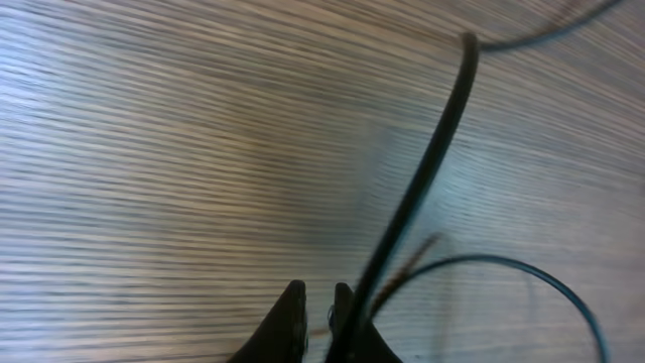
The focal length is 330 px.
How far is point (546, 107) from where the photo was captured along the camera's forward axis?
0.159 m

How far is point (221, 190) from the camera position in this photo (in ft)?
0.358

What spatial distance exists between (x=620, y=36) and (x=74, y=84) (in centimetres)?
24.2

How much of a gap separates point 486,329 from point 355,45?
0.162 meters

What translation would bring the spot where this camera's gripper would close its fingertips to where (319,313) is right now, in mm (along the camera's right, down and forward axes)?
(0, 20, 39)

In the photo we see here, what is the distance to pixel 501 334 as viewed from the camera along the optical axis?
18.3 centimetres

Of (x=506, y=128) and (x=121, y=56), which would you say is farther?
(x=506, y=128)

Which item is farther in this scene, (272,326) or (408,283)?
(408,283)

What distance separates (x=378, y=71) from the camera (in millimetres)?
122

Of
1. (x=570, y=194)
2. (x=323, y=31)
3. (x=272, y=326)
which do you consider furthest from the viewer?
(x=570, y=194)

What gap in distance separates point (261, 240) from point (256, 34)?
6.9 cm

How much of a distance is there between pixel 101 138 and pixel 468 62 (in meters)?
0.137

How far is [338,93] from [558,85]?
0.119 meters

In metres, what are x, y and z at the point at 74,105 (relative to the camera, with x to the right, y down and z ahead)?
(-0.069, -0.021, 0.090)

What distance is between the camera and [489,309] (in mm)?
174

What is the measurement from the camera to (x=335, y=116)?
119mm

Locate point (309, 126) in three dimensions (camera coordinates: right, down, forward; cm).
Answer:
(-0.5, -2.0, 11.6)

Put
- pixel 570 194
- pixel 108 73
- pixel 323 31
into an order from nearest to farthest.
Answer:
1. pixel 108 73
2. pixel 323 31
3. pixel 570 194

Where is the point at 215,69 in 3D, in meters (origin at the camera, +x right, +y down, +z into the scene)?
(-0.033, -0.035, 0.101)

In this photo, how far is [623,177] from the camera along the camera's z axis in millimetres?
196

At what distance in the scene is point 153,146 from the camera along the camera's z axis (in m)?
0.099

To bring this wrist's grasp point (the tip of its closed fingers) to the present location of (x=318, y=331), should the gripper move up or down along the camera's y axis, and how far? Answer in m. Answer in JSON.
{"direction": "down", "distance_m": 0.028}

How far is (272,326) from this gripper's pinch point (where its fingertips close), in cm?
3.1

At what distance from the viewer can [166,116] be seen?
0.324 ft

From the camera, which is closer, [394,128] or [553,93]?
[394,128]

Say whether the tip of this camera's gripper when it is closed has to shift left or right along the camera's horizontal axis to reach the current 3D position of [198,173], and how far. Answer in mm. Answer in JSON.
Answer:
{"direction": "left", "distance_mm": 39}

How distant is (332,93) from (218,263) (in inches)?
2.84
